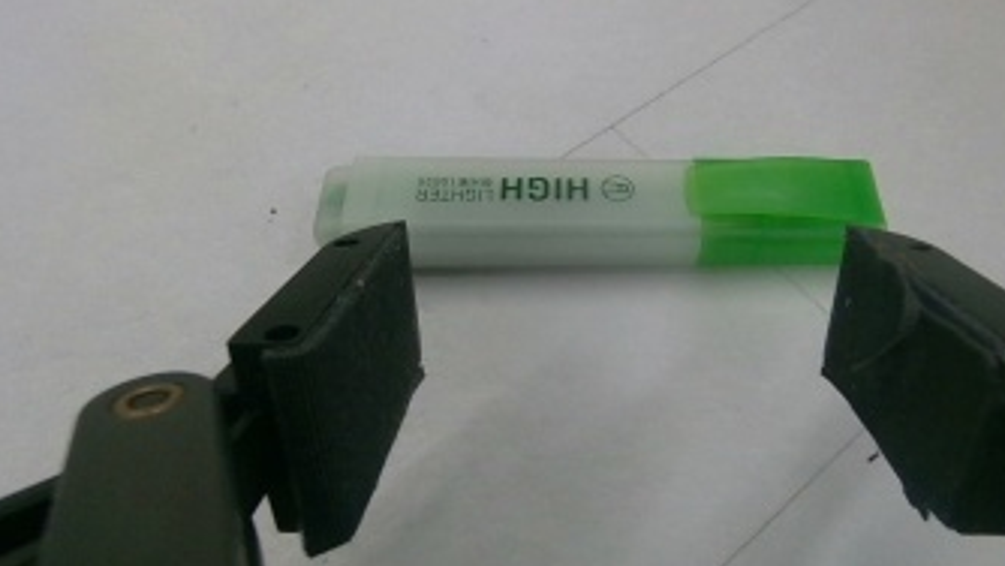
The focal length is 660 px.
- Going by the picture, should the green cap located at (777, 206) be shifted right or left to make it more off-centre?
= right
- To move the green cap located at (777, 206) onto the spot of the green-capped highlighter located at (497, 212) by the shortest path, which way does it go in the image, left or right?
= left
